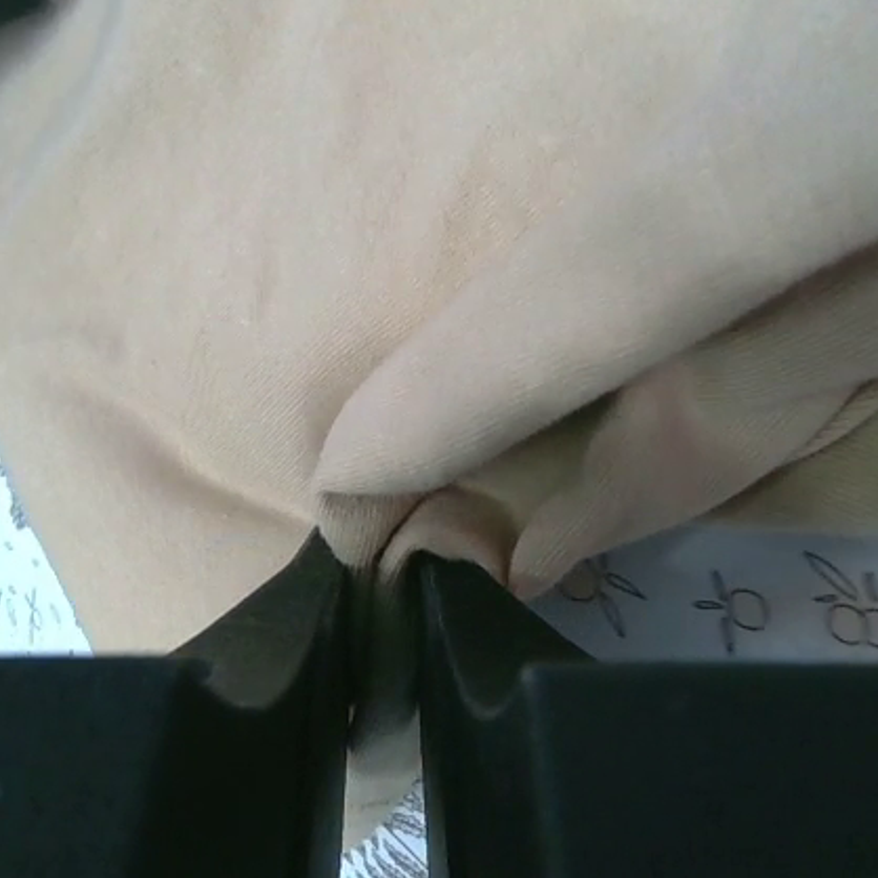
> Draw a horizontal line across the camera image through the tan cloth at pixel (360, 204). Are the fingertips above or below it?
Below
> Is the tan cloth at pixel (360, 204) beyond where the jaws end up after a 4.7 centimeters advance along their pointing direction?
No
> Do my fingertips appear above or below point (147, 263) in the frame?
Below
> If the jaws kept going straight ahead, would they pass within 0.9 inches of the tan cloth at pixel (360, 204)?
No
